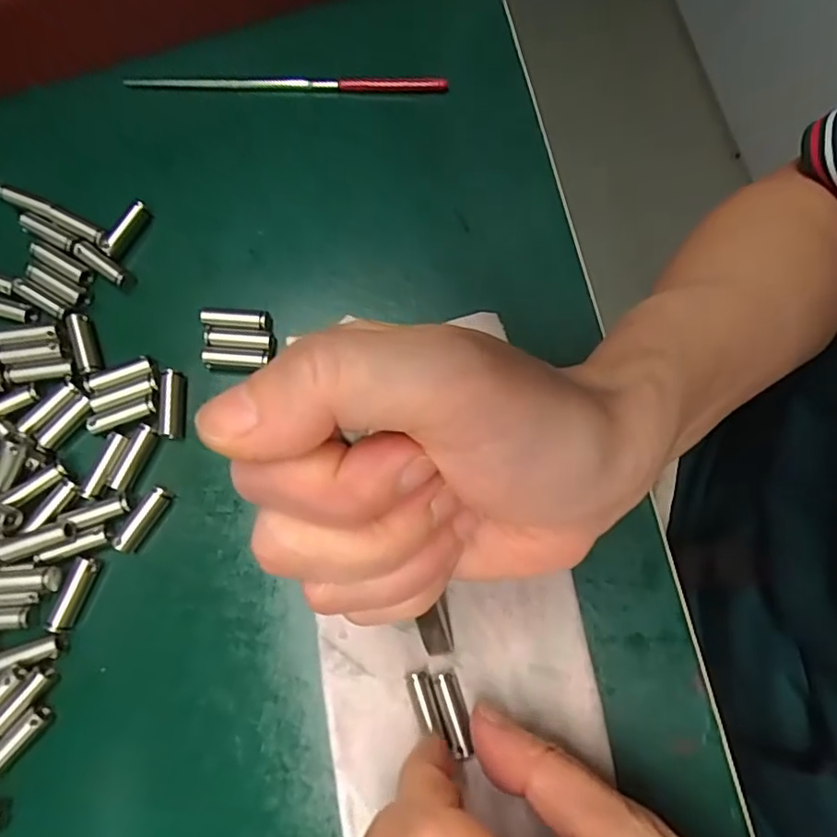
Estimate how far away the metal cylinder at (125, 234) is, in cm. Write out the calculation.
Edge pixels: (146, 205), (106, 255)
Actual size ≈ 2.5 cm
Apparent size = √((146 − 106)² + (255 − 205)²) = 64 px
Focal length ≈ 590 px
Depth = focal length × actual size ÷ apparent size = 590 × 2.5 ÷ 64 = 23.0 cm
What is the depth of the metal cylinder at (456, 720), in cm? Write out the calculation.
Edge pixels: (444, 671), (466, 759)
Actual size ≈ 2.9 cm
Apparent size = √((466 − 444)² + (759 − 671)²) = 91 px
Depth = focal length × actual size ÷ apparent size = 590 × 2.9 ÷ 91 = 18.8 cm
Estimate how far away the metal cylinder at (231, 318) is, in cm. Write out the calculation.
Edge pixels: (199, 317), (272, 321)
Actual size ≈ 2.8 cm
Apparent size = √((272 − 199)² + (321 − 317)²) = 73 px
Depth = focal length × actual size ÷ apparent size = 590 × 2.8 ÷ 73 = 22.6 cm
